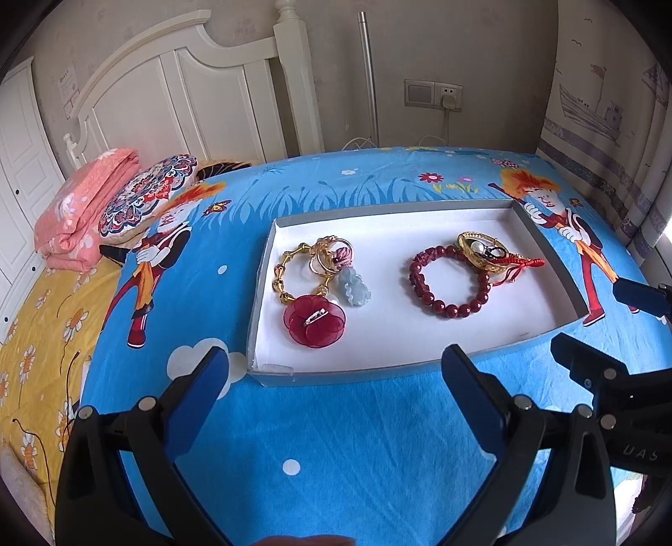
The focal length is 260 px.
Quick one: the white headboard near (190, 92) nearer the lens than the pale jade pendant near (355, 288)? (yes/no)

No.

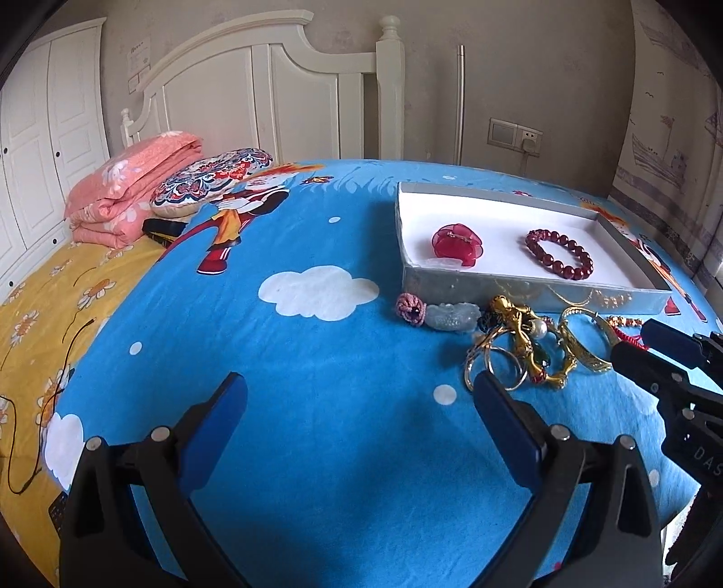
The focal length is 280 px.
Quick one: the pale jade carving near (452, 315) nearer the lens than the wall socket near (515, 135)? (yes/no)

Yes.

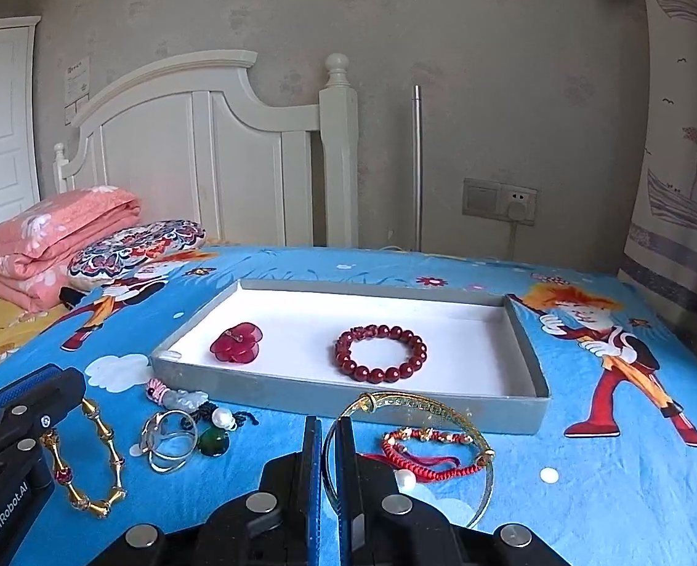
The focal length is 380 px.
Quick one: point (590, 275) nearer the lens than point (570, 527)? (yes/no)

No.

